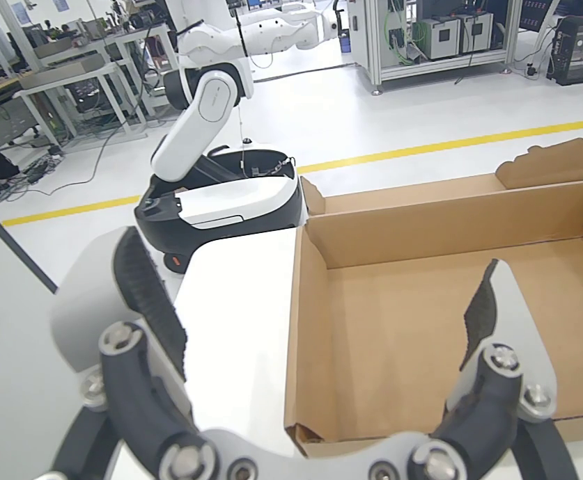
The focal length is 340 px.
Looking at this photo, what's the depth of the spot at pixel x=412, y=14?
(A) 2.9m
(B) 5.9m

A

If I'm looking through this camera, how far away is the spot at pixel x=561, y=101?
(A) 1.1m
(B) 0.5m
(C) 2.1m
(D) 0.3m

C

Roughly how far is the spot at pixel x=561, y=101 from the spot at pixel x=121, y=175 in the actual scene?
(A) 2.1m
(B) 3.3m

B

Camera-to-spot at pixel x=518, y=130 range?
(A) 1.1m
(B) 1.9m

B

Camera distance of the spot at pixel x=412, y=70?
(A) 5.6m
(B) 1.3m
(C) 2.7m
(D) 0.6m

C

How far would I have to move to get from the spot at pixel x=166, y=166 to the spot at pixel x=518, y=130 in a straight line?
(A) 2.0m
(B) 0.2m
(C) 0.9m
(D) 0.4m

A

i need the depth for the spot at pixel x=121, y=175
(A) 7.4m
(B) 12.4m
(C) 2.6m
(D) 4.4m

C

The spot at pixel x=166, y=166 or the spot at pixel x=22, y=138, farther from camera?
(A) the spot at pixel x=166, y=166
(B) the spot at pixel x=22, y=138

B

